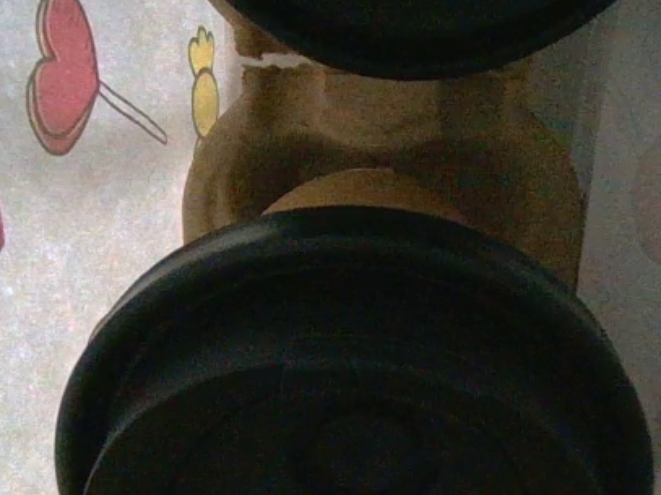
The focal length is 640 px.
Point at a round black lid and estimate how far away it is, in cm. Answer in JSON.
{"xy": [349, 437], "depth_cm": 7.5}
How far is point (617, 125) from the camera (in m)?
0.14
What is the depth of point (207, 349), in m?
0.07
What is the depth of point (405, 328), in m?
0.07
